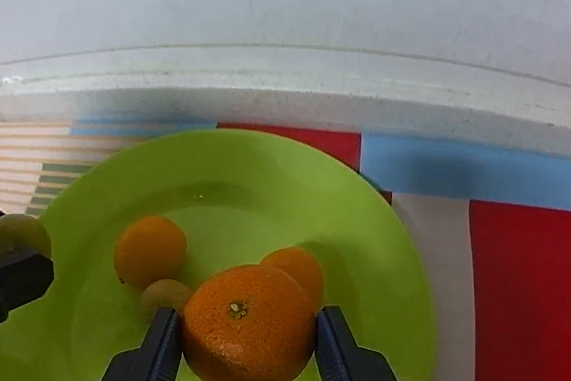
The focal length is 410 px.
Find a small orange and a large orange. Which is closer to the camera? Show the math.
Small orange: at (302, 259), depth ≈ 17.1 cm
Large orange: at (251, 318), depth ≈ 10.8 cm
Depths: 10.8 < 17.1
Closer: large orange
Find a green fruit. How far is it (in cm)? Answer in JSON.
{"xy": [14, 232], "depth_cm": 13.3}
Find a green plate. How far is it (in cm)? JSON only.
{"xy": [243, 193], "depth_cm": 21.7}
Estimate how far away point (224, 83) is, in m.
0.222
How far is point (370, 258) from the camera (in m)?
0.182
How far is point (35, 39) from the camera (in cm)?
22.6
